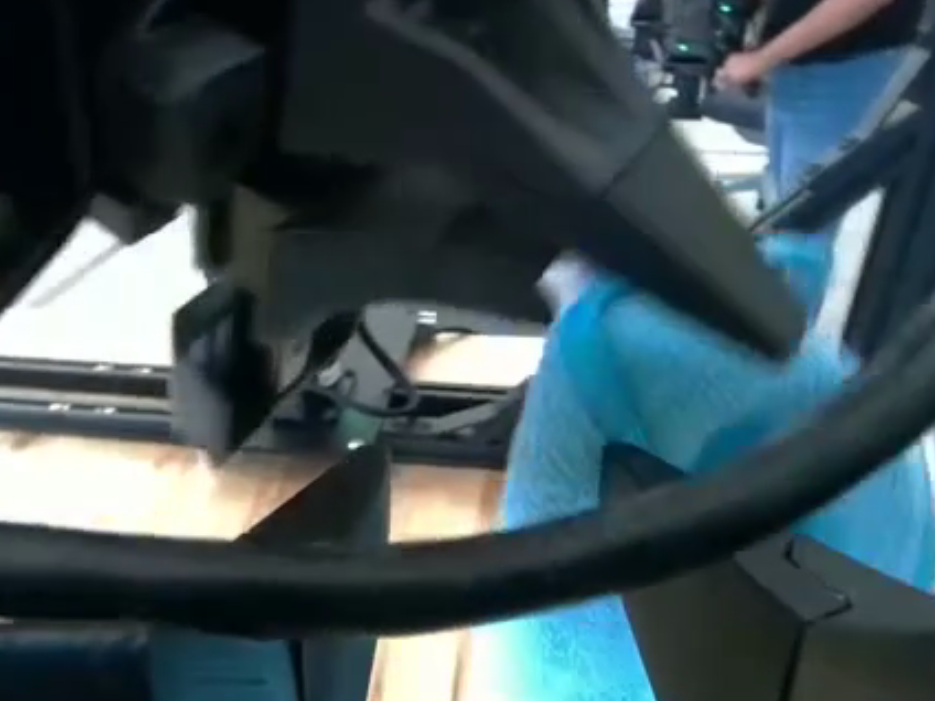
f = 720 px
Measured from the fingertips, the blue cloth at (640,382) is 2.6 centimetres away.
